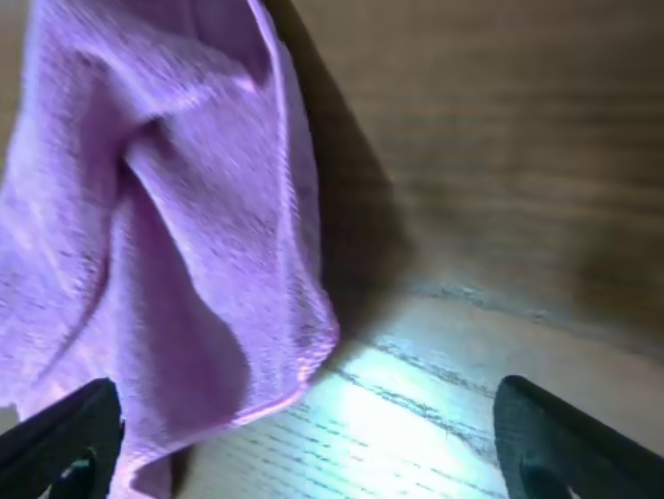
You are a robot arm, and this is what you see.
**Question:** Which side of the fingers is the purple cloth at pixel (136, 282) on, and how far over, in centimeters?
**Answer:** Approximately 6.6 centimeters left.

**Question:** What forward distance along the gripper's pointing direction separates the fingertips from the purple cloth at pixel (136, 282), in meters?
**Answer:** 0.086 meters or so.

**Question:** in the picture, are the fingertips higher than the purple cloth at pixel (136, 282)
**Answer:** No.

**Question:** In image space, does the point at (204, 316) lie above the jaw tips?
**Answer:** Yes.

